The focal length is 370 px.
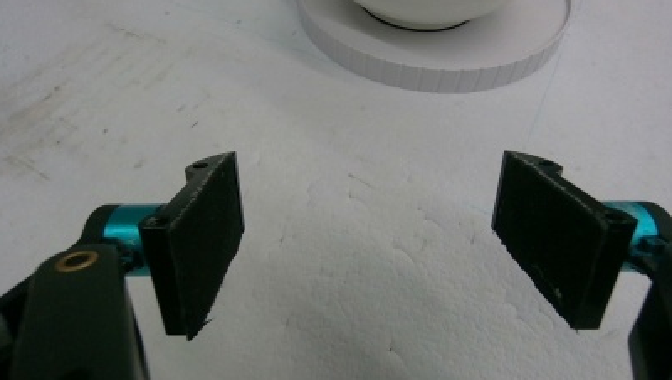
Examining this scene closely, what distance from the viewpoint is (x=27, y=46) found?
0.220 metres

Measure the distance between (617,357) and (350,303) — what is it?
0.302ft

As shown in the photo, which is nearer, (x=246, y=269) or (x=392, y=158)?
(x=246, y=269)

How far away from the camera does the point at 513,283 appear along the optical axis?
136 mm

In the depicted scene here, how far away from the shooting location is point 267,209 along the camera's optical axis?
15.5 centimetres

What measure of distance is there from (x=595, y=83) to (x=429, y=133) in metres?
0.102

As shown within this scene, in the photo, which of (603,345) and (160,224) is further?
(603,345)

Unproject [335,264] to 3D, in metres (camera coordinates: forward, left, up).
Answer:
(0.141, 0.000, -0.029)

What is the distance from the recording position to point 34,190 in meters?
0.162

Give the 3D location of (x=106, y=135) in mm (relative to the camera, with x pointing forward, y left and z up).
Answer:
(180, 113, 27)

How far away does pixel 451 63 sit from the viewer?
0.187m

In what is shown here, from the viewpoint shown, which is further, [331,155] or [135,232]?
[331,155]

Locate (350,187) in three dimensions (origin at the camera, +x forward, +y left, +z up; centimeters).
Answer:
(16.1, -0.6, 0.1)

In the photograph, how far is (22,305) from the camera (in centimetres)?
6.5

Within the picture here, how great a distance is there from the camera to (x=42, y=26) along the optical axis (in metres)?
0.231

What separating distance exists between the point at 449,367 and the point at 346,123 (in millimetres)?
115

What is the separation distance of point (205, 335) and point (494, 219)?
0.105m

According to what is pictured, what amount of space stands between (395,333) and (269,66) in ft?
0.509

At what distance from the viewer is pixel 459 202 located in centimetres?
15.5

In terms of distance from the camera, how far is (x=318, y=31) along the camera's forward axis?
0.678 feet

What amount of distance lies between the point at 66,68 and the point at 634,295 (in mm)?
295

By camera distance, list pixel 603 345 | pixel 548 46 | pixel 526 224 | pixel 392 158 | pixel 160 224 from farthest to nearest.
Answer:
pixel 548 46, pixel 392 158, pixel 603 345, pixel 526 224, pixel 160 224

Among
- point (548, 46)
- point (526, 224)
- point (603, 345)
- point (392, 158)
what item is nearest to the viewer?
point (526, 224)
